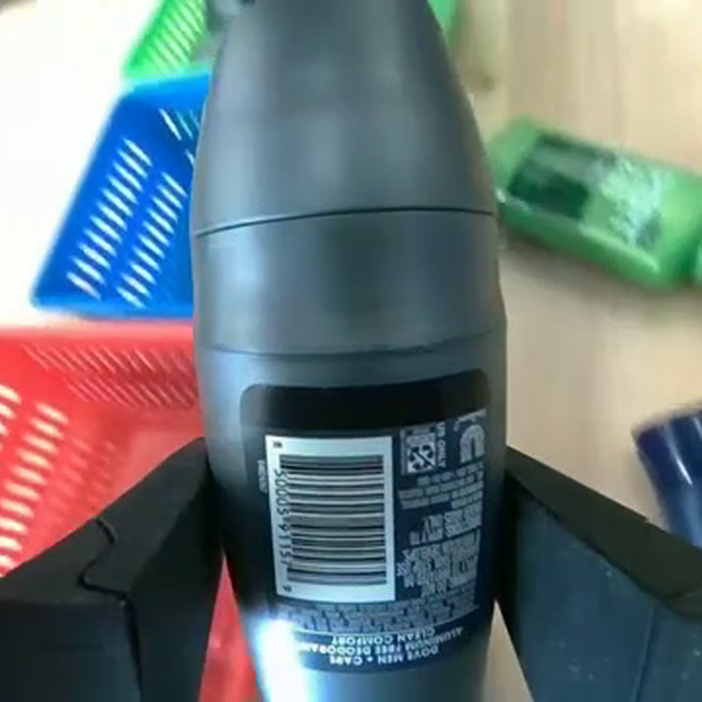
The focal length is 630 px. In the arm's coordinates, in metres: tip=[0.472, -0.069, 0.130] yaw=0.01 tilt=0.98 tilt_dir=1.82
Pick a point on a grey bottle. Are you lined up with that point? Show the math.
Grey bottle: at (346, 332)
Where the gripper would land if it went straight down: (350, 466)
Error right in the picture ~ 0.011 m
Error up in the picture ~ -0.002 m
Picture right, in the arm's axes = (cos(yaw), sin(yaw)) = (cos(0.01), sin(0.01)) = (1.000, 0.010)
Picture up, in the arm's axes = (-sin(yaw), cos(yaw)) = (-0.010, 1.000)
Move = error right * picture right + error up * picture up = 0.011 * (1.000, 0.010) + (-0.002) * (-0.010, 1.000) = (0.011, -0.002) m
New position = tip + move = (0.472, -0.069) + (0.011, -0.002) = (0.483, -0.071) m
Distance to move = sqrt(0.011**2 + (-0.002)**2) = 0.011 m
Lined up (within 0.02 m)? 0.011 < 0.02, so yes
